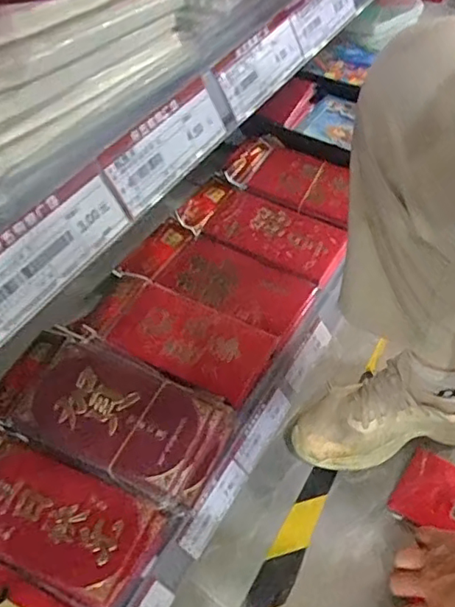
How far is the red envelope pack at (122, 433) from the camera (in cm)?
53.6
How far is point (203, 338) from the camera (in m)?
0.60
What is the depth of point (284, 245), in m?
0.72
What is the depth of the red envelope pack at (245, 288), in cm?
67.0
